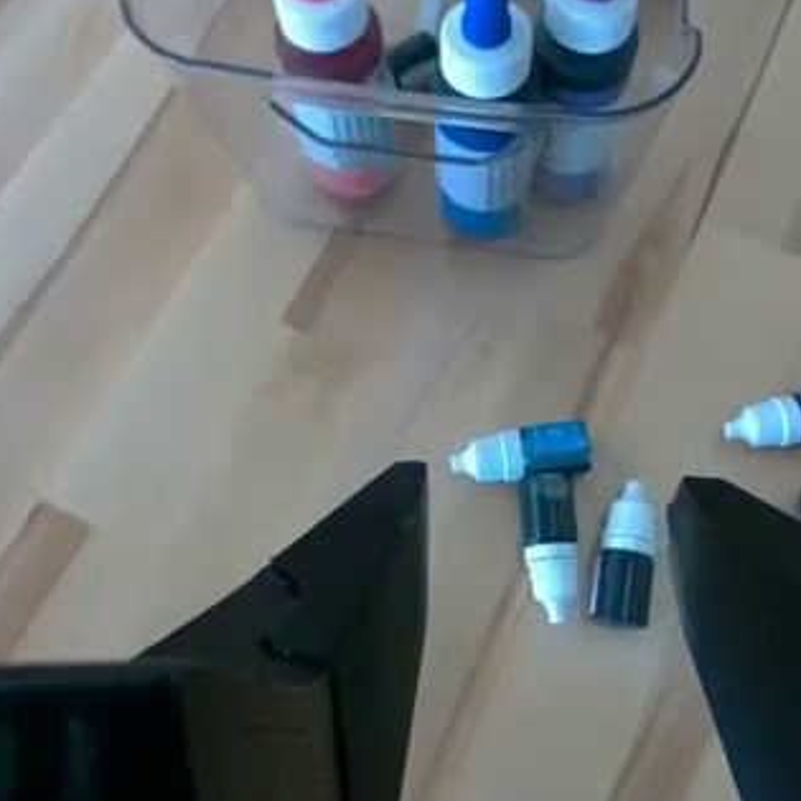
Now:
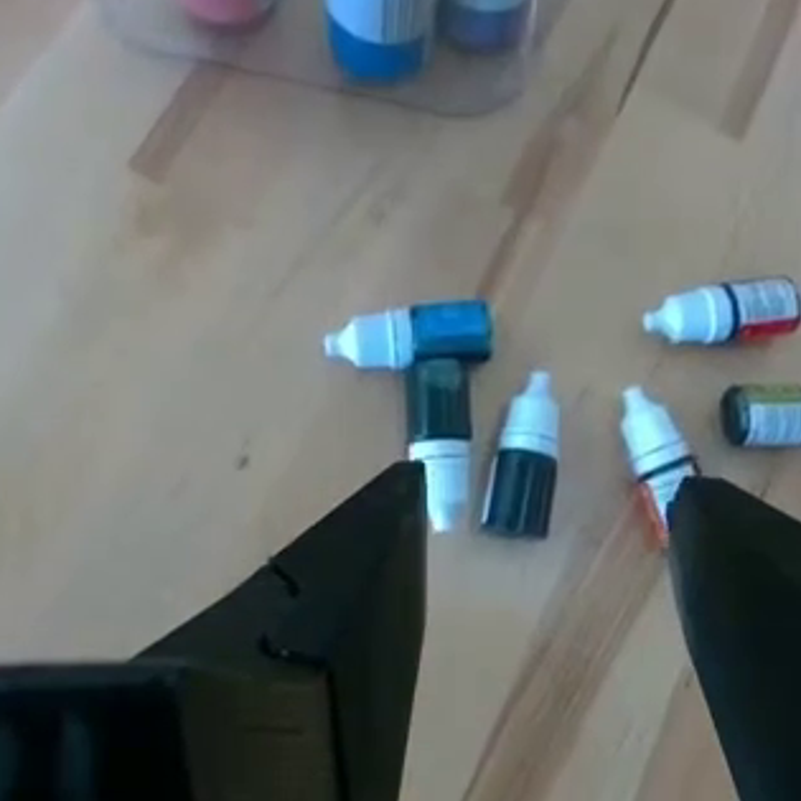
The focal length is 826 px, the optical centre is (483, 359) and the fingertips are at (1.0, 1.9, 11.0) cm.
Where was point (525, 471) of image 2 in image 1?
[625, 568]
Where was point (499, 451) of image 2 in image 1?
[602, 551]
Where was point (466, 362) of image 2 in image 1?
[569, 474]
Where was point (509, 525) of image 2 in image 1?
[614, 615]
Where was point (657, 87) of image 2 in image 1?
[725, 217]
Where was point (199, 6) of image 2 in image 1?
[333, 185]
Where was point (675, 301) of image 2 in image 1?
[750, 411]
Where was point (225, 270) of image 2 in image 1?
[365, 403]
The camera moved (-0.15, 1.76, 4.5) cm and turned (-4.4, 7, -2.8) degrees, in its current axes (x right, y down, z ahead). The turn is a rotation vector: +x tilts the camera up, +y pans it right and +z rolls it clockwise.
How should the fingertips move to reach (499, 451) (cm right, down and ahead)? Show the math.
Match in image 1: (602, 551)
Lens distortion: small
With the camera's turn undone = (602, 551) rotated by (4.4, -7, 2.8) degrees = (492, 487)
Parallax in y = 487 − 451 = 36 px
Pixels from centre = 487 − 359 = 128 px
Depth = (focal length × move down − pixels from centre × move ahead) ÷ parallax = (826 × 1.76 − 128 × 4.5) ÷ 36 = (1453.76 − 576) ÷ 36 = 877.76 ÷ 36 = 24.4 cm
Right of the camera = (x − centre x) × depth ÷ focal length = (499 − 483) × 24.4 ÷ 826 = 0.5 cm
Down from the camera = (y − centre y) × depth ÷ focal length = (451 − 359) × 24.4 ÷ 826 = 2.7 cm
From the fingertips = (right, down, depth) − fingertips = (0.5, 2.7, 24.4) − (1.0, 1.9, 11.0) = (-0.5, 0.8, 13.4) cm
Between the fingers? no
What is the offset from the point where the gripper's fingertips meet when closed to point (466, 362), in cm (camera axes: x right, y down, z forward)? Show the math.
Match in image 1: (569, 474)
Lens distortion: small
With the camera's turn undone = (569, 474) rotated by (4.4, -7, 2.8) degrees = (463, 411)
Parallax in y = 411 − 362 = 49 px
Pixels from centre = 411 − 359 = 52 px
Depth = (focal length × move down − pixels from centre × move ahead) ÷ parallax = (826 × 1.76 − 52 × 4.5) ÷ 49 = (1453.76 − 234) ÷ 49 = 1219.76 ÷ 49 = 24.9 cm
Right of the camera = (x − centre x) × depth ÷ focal length = (466 − 483) × 24.9 ÷ 826 = -0.5 cm
Down from the camera = (y − centre y) × depth ÷ focal length = (362 − 359) × 24.9 ÷ 826 = 0.1 cm
From the fingertips = (right, down, depth) − fingertips = (-0.5, 0.1, 24.9) − (1.0, 1.9, 11.0) = (-1.5, -1.8, 13.9) cm
Between the fingers? no
